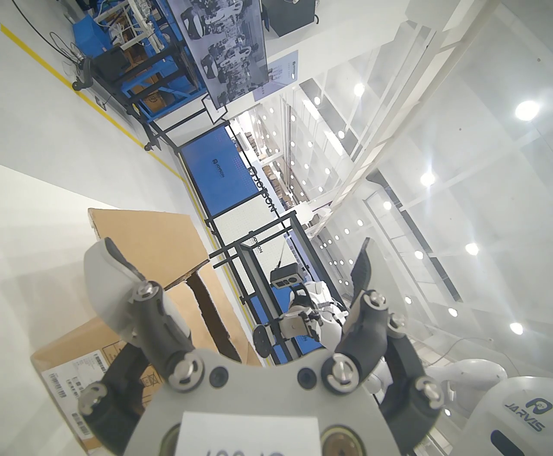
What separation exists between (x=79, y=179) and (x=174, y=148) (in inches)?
103.54

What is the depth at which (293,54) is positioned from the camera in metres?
3.116

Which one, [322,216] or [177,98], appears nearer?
[177,98]

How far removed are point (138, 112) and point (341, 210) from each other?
240.48 inches

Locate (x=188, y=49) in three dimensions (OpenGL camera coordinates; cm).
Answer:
(-77.2, 184.6, -199.4)

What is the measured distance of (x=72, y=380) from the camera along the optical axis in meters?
0.222

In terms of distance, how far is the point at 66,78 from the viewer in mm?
1580

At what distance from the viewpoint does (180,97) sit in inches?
113.49

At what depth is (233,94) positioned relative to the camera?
264.9cm

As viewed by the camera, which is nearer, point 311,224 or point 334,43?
point 334,43

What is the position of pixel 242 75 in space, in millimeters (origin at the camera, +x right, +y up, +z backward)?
(-265, 1906, -2459)

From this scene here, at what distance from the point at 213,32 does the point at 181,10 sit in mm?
347

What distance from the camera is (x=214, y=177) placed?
3590mm

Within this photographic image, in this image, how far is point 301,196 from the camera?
6.705m

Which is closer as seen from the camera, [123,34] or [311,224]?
[123,34]

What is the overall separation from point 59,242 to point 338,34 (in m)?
4.482

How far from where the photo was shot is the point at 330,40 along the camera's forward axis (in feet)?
10.356

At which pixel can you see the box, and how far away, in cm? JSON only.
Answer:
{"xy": [143, 241], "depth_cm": 27.8}
